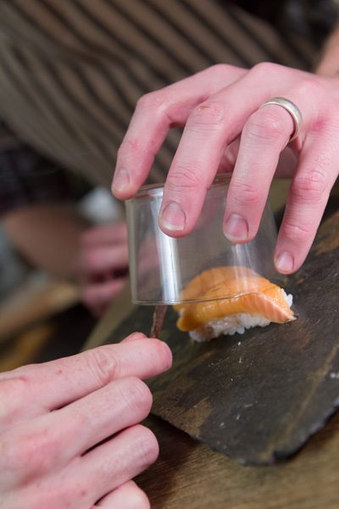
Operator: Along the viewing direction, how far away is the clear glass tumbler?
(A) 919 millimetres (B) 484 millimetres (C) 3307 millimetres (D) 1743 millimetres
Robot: (B) 484 millimetres
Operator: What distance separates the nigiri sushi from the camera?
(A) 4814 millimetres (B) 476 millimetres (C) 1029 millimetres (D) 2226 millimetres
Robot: (B) 476 millimetres
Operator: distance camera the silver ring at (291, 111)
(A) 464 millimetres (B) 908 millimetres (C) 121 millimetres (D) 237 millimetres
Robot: (A) 464 millimetres
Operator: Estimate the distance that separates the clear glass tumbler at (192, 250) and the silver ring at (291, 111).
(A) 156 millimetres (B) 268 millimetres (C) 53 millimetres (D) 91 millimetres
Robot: (D) 91 millimetres
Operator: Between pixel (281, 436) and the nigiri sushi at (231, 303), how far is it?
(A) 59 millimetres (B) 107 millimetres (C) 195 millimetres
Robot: (B) 107 millimetres
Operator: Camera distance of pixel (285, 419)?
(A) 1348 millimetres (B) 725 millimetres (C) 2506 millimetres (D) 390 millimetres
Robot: (D) 390 millimetres
